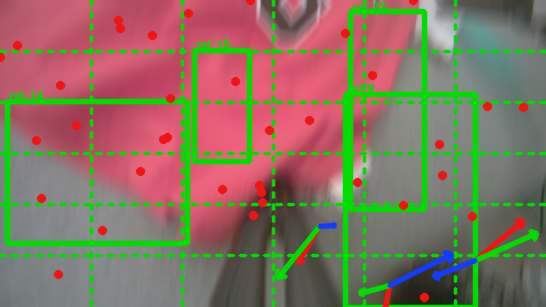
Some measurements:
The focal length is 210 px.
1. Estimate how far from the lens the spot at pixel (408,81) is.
0.190 m
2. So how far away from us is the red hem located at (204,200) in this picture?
0.080 m
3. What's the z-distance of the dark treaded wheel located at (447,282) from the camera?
0.370 m
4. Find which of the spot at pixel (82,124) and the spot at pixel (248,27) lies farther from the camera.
The spot at pixel (248,27)
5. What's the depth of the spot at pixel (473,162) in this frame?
0.189 m
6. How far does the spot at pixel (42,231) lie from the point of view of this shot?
0.099 m
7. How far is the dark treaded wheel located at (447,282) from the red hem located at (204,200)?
0.501 m
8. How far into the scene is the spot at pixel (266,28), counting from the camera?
0.142 m
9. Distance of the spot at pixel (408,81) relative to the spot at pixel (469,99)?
0.082 m
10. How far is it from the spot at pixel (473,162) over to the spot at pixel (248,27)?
0.231 m
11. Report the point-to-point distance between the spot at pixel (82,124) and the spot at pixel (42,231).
0.058 m
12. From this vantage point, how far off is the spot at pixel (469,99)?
0.208 m
